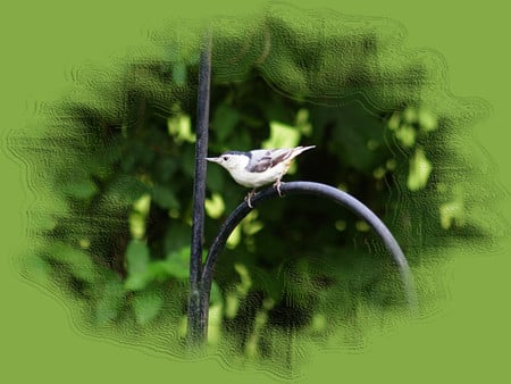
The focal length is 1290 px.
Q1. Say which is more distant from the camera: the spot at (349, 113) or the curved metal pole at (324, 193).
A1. spot at (349, 113)

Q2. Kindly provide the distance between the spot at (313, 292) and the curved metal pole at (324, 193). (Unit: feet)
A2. 0.6

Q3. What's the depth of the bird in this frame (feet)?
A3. 5.3

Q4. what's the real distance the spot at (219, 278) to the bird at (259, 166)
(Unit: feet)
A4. 0.6

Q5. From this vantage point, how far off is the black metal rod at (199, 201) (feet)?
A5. 5.3

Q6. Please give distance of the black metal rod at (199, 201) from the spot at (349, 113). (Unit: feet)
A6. 1.4

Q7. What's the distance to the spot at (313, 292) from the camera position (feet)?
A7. 5.3

